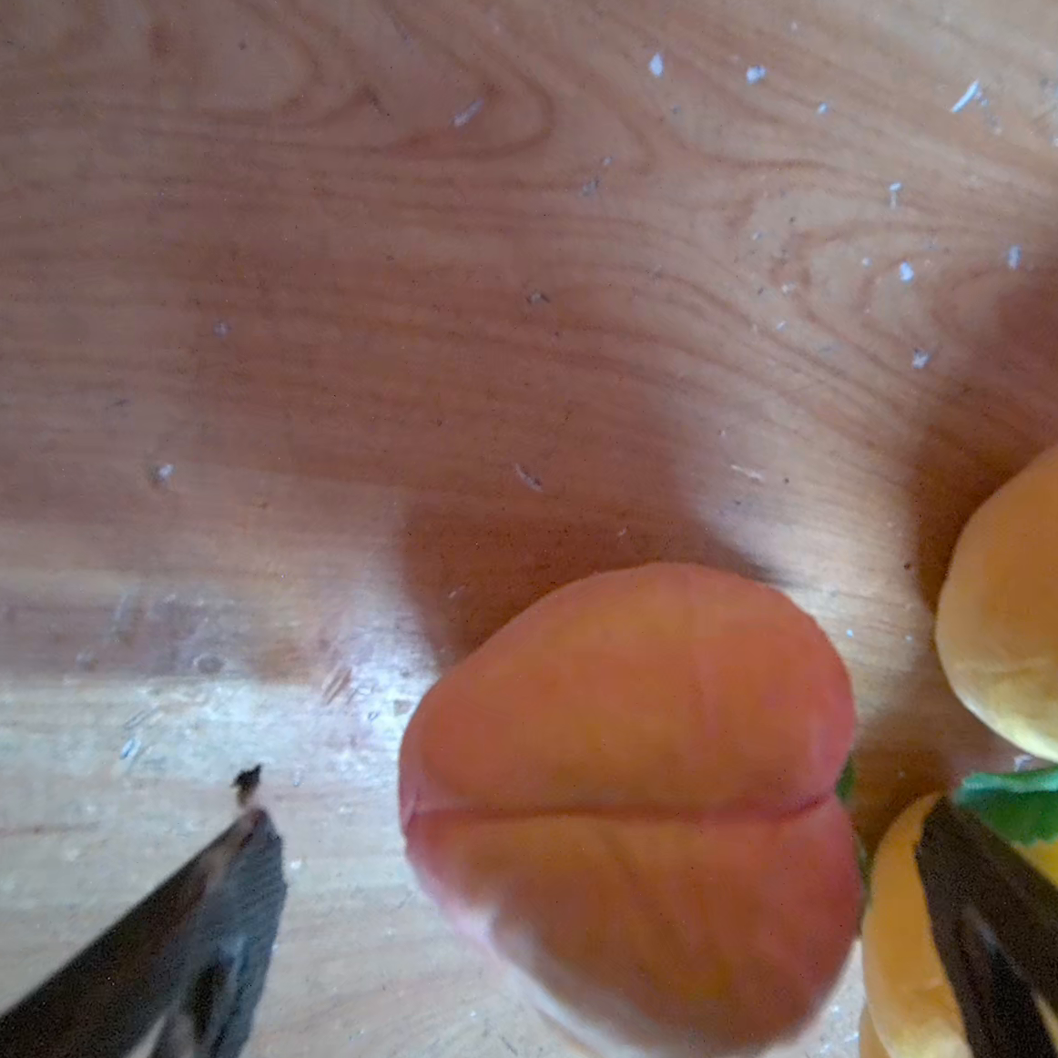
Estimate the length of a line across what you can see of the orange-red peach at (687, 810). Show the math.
Actual span ≈ 6.2 cm
Opposite edges: (400, 818), (844, 806)
Apparent span = √((844 − 400)² + (818 − 806)²) = 444 px
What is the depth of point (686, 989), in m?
0.071
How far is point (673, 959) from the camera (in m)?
0.071
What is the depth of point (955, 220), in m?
0.125
